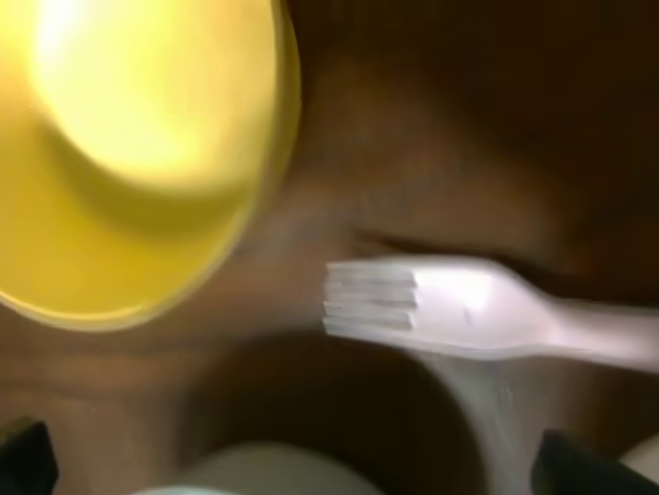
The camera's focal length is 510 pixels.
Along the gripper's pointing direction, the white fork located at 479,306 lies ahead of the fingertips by 5.0 centimetres.
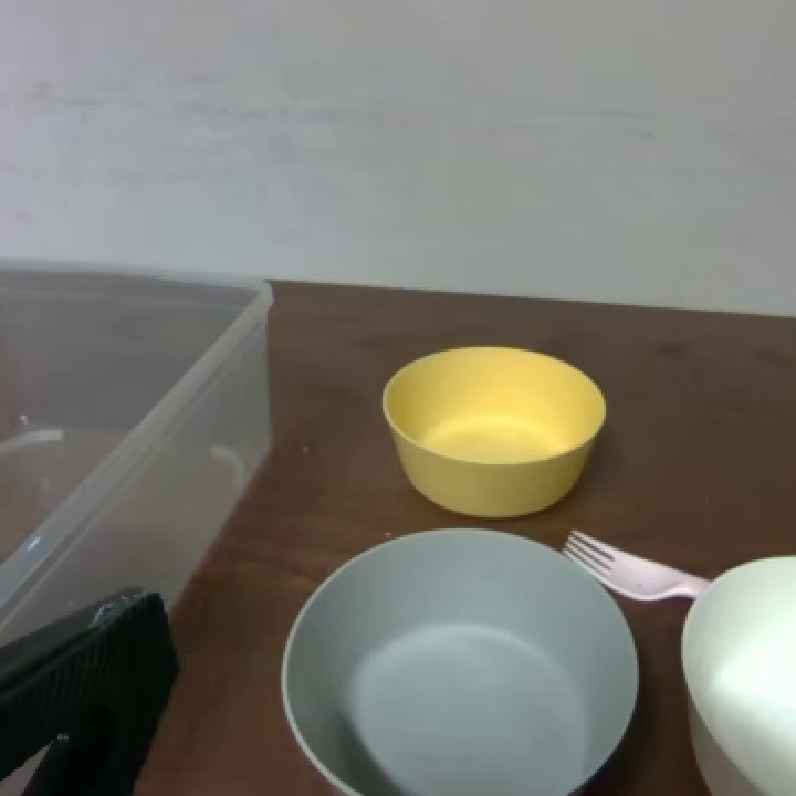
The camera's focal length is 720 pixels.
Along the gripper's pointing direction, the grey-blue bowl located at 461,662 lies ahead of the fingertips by 14.9 centimetres.
